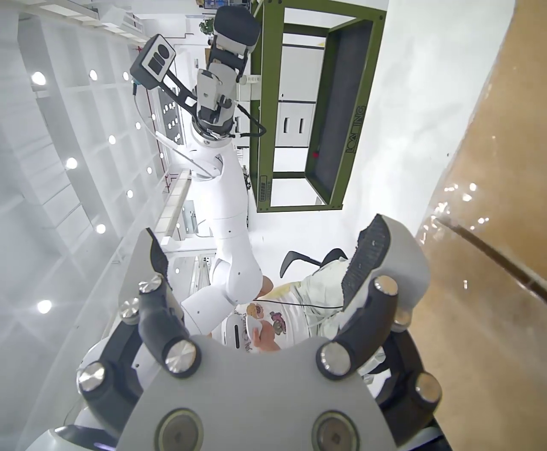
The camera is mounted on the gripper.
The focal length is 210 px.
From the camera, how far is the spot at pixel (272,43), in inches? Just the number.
19.6
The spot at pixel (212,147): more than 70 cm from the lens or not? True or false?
false
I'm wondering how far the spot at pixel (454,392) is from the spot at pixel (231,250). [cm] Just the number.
39.3
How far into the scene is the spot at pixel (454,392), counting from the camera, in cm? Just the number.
10.5
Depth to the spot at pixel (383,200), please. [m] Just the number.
0.398
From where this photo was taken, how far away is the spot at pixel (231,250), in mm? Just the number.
450
